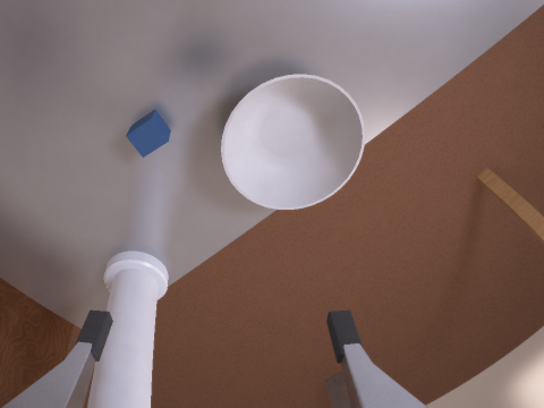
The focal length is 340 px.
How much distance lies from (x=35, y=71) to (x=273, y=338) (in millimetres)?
1791

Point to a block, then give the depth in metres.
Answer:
(149, 133), 0.302 metres

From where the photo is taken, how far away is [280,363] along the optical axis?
1.983 metres

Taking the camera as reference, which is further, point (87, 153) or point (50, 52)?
point (87, 153)

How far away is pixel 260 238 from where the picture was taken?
1.362 m

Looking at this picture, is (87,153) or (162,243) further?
(162,243)

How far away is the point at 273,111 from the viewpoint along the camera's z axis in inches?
13.49

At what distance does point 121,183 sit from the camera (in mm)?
358

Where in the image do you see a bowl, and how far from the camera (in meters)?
(292, 142), 0.367 meters

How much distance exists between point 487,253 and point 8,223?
2232mm

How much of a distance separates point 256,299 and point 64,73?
56.54 inches

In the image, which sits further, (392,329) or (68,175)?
(392,329)

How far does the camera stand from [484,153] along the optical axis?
1342 mm

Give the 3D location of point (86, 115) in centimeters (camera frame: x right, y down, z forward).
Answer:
(-19.2, -9.4, 30.6)

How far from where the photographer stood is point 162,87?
30.9 centimetres

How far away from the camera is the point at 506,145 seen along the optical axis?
1343 mm

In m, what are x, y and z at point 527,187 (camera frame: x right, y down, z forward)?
(1.462, -0.091, 1.543)

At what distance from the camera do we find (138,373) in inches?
11.29

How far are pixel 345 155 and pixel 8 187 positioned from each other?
40.6 centimetres
